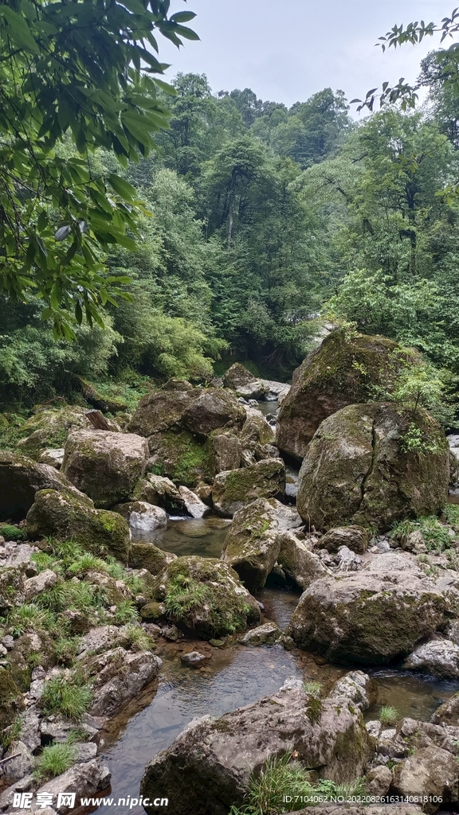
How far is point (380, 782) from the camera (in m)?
3.18
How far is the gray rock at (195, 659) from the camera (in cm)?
571.1
